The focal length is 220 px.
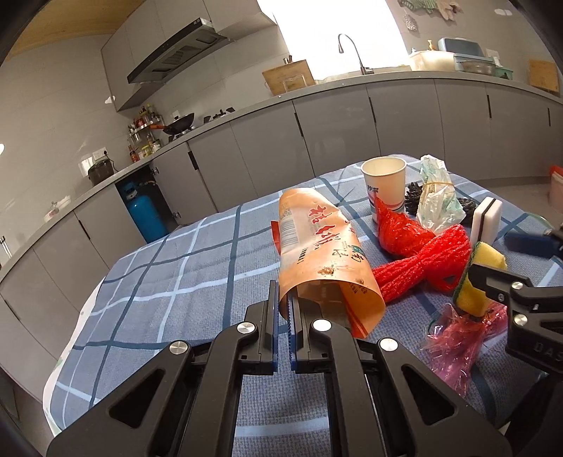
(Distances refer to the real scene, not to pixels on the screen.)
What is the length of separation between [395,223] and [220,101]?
1.99 meters

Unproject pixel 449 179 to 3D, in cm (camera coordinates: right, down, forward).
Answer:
(24.0, -7.2, 23.0)

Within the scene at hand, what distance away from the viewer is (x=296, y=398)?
0.14 m

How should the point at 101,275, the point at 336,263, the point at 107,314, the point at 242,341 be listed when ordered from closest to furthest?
the point at 242,341
the point at 336,263
the point at 107,314
the point at 101,275

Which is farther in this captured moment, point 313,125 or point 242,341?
point 313,125

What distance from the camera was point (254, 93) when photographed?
1.58m

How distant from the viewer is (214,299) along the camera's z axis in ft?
0.90

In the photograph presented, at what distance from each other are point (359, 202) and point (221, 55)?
194.9 centimetres

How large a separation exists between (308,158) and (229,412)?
51.97 inches

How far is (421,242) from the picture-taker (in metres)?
0.19

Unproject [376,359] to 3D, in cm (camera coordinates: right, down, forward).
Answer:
(3.4, 4.5, 6.1)

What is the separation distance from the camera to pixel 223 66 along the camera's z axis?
4.839 feet

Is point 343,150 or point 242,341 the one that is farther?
point 343,150

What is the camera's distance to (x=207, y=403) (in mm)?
40

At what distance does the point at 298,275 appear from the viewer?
0.11 meters

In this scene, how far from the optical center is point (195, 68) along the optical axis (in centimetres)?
152.2

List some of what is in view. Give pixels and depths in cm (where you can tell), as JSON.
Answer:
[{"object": "white sponge block", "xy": [487, 220]}, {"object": "yellow sponge", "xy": [487, 260]}, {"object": "desk", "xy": [169, 281], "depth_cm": 34.4}, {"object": "clear plastic bag", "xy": [437, 197]}, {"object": "tap", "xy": [363, 68], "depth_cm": 114.7}, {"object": "blue gas cylinder", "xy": [146, 218], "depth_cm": 159.7}]

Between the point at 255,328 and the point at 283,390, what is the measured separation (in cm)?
12.1
